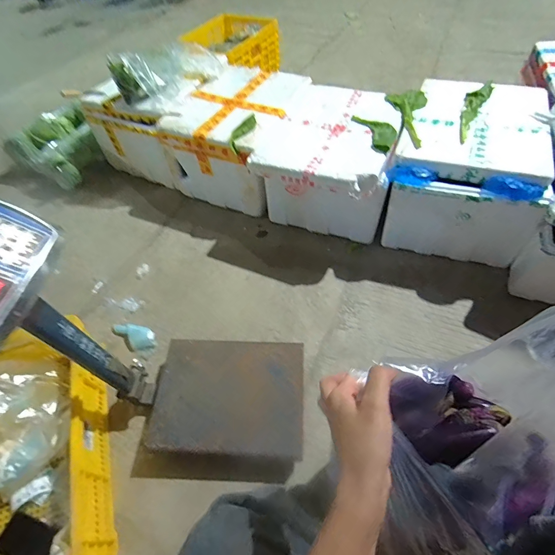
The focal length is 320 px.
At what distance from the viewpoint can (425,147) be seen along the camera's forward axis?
42.22 inches

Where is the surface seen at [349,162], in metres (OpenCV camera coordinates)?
(0.235, -0.377, 1.056)

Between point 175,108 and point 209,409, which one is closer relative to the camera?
point 209,409

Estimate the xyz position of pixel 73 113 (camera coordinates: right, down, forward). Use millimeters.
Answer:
(-1179, -948, 1866)

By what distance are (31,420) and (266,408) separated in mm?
652

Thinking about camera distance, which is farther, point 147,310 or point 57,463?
point 147,310

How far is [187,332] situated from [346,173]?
0.729m

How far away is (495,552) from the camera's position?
1.489 ft

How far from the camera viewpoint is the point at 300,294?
45.92 inches

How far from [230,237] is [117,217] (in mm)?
558

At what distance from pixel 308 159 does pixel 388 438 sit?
98.2cm

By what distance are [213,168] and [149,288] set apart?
0.542 metres

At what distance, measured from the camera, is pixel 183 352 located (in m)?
0.924

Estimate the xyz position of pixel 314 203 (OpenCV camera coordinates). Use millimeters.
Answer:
(134, -270, 1174)

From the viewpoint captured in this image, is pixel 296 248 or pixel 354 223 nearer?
pixel 354 223

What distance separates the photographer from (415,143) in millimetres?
1094

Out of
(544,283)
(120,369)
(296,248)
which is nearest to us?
(120,369)

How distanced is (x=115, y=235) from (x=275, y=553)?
1.349m

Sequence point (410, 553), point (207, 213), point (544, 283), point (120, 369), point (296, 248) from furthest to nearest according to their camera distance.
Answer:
point (207, 213), point (296, 248), point (544, 283), point (120, 369), point (410, 553)

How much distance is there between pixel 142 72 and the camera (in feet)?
4.193

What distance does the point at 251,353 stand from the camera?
93.3 cm

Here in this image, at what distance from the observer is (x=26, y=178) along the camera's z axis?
69.45 inches

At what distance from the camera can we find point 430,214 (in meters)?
1.106
